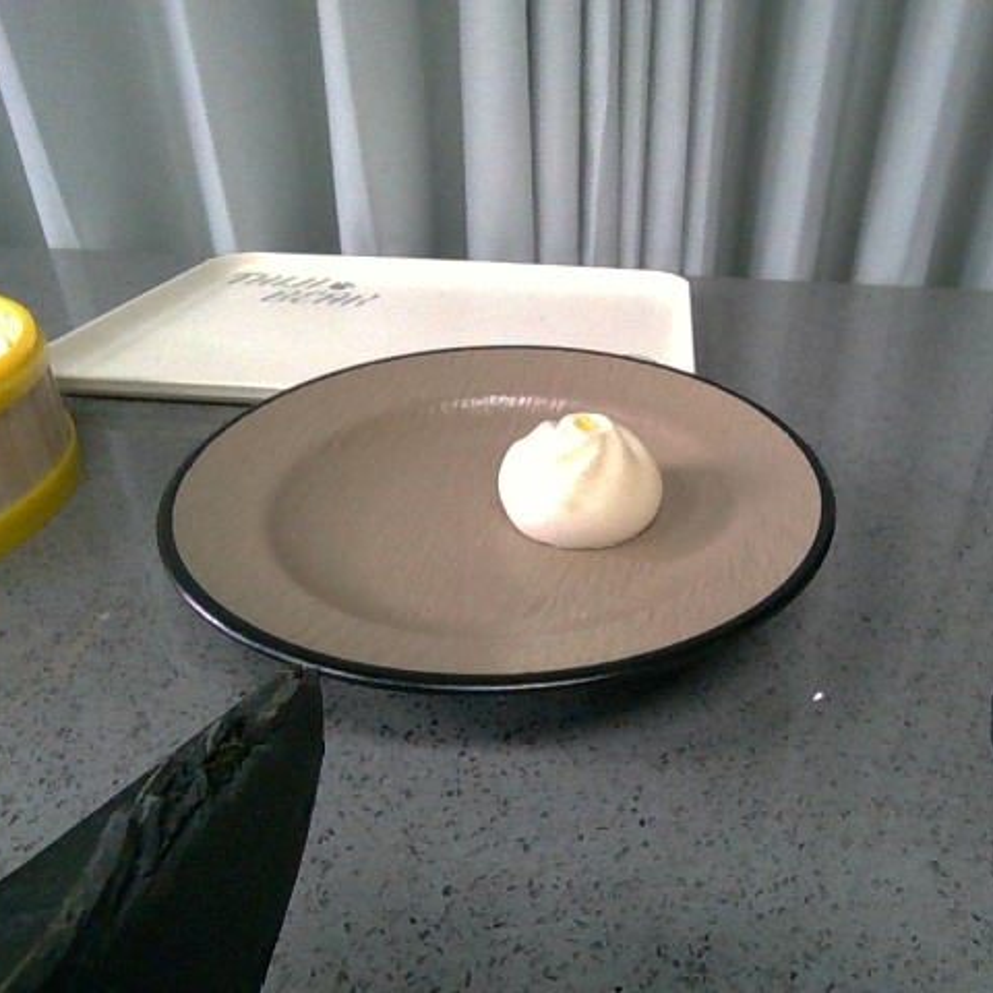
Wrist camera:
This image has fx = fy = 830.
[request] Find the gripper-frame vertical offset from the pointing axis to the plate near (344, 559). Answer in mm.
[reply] down: 86 mm
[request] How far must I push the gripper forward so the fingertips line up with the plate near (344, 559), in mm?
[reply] 157 mm
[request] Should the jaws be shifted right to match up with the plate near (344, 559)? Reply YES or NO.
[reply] NO
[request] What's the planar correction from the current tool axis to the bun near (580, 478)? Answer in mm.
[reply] left: 7 mm and down: 60 mm
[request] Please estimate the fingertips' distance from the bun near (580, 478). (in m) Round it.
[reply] 0.18 m
